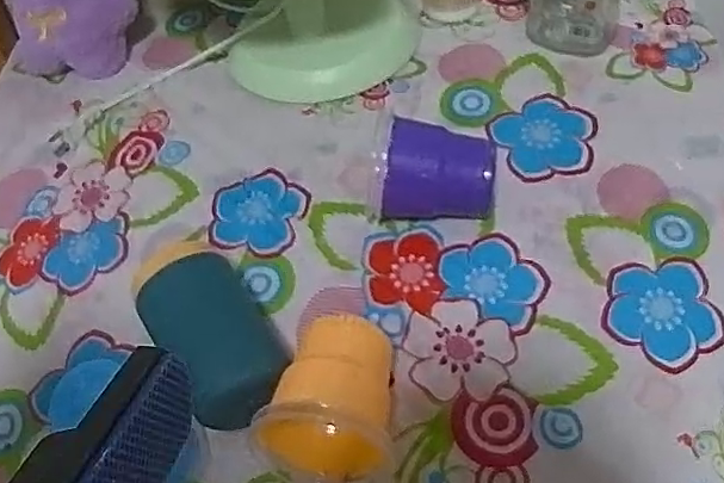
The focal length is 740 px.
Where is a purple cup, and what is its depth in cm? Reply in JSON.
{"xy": [434, 172], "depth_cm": 47.3}
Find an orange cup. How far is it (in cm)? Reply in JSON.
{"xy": [328, 420], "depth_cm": 33.0}
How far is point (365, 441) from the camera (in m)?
0.355
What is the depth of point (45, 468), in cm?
8.2
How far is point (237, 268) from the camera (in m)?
0.486
